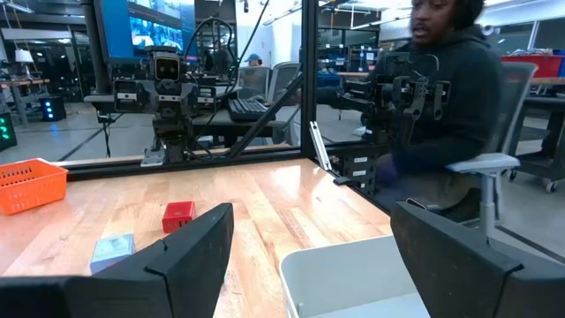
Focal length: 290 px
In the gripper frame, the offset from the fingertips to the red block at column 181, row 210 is 17 cm left, 17 cm down and 30 cm forward.
